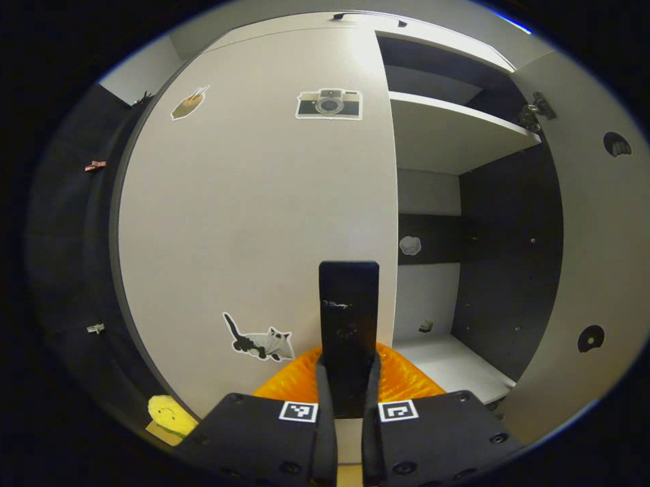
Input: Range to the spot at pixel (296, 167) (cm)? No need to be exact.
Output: 14 centimetres
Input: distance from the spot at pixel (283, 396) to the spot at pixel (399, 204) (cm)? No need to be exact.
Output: 42 centimetres
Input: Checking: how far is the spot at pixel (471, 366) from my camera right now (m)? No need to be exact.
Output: 0.29 metres
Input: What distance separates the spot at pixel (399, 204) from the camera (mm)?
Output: 419 millimetres
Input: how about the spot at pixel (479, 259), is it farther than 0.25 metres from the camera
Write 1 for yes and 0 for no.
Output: 1
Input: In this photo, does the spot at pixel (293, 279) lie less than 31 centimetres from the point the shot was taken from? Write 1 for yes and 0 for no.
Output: 1
